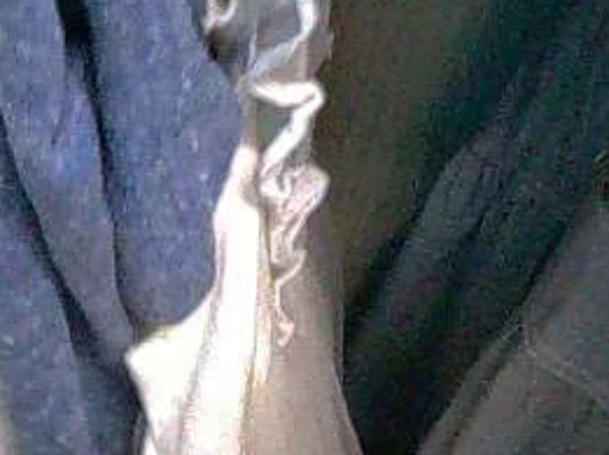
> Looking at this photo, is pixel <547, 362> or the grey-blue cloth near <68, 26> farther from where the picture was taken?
Pixel <547, 362>.
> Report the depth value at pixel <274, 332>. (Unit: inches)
9.3 in.
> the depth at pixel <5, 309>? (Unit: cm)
16.9 cm.
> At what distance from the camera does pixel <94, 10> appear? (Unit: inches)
5.3 in.
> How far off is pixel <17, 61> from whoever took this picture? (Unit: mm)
128 mm.
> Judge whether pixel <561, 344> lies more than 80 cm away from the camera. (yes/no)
No.
